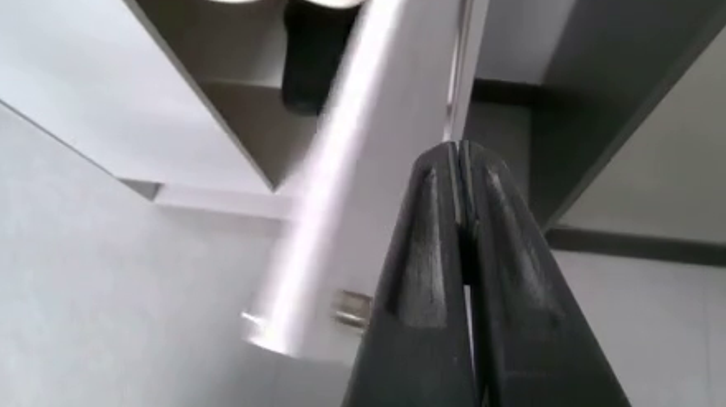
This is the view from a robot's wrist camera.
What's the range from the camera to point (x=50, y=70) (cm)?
64
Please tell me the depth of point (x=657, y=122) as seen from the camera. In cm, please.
49
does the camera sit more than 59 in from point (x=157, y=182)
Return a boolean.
false
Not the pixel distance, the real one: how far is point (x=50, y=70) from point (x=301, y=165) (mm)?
406
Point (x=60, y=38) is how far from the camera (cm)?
57
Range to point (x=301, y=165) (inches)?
37
